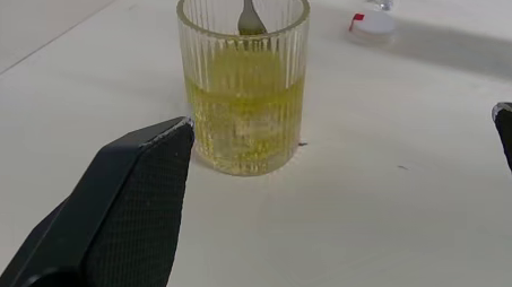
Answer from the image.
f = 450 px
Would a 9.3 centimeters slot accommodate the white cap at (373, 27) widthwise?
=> Yes
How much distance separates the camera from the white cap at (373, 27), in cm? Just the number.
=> 39.2
